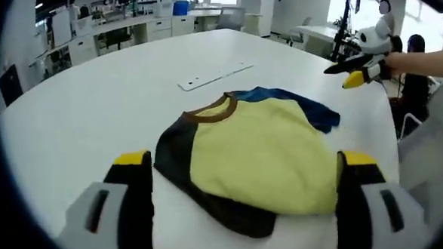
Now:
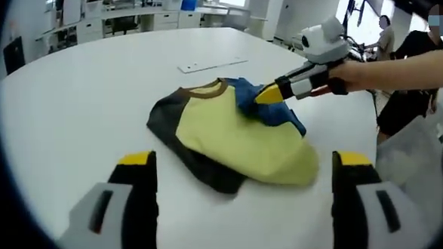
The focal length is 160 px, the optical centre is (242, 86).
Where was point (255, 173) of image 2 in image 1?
[289, 211]
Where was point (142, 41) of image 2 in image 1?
[136, 57]
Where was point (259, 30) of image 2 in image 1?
[255, 27]
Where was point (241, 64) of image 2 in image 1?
[246, 71]
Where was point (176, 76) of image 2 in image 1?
[177, 95]
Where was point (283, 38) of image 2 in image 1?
[280, 32]
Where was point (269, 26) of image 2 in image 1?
[264, 21]
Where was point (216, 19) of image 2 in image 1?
[210, 21]
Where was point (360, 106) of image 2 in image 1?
[374, 101]
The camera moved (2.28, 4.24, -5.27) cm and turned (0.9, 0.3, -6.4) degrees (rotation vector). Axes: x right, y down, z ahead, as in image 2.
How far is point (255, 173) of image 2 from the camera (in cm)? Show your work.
Match in image 1: (289, 211)
Lens distortion: too large to triangulate
Depth ≈ 19.9 cm
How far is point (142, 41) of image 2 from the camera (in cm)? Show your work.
Match in image 1: (136, 57)
Lens distortion: too large to triangulate
Depth ≈ 64.6 cm
